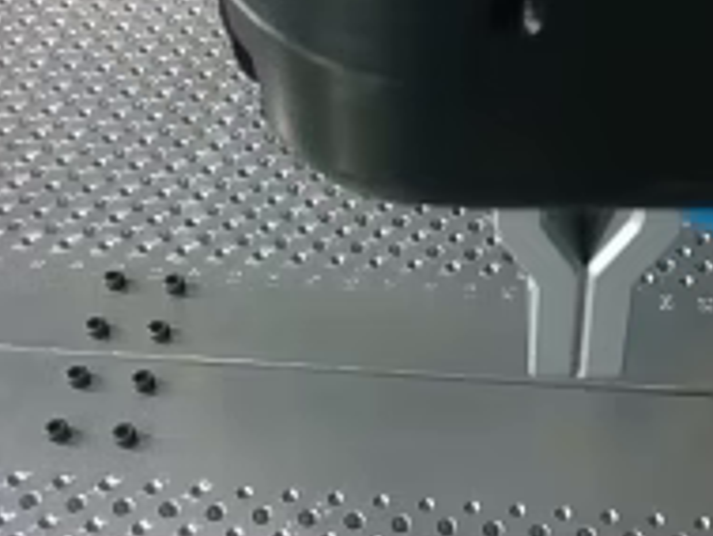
Quick one: depth of the surface at (50, 451)? 20.9 inches
Using depth, how far is the surface at (405, 296) from the surface at (50, 451)? 7.1 inches
In terms of depth, which comes first from the camera: the surface at (469, 254) or the surface at (262, 503)? the surface at (262, 503)
Which is farther out, the surface at (39, 315) or the surface at (416, 485)? the surface at (39, 315)
Give me the range from the camera to the surface at (130, 315). 22.8 inches
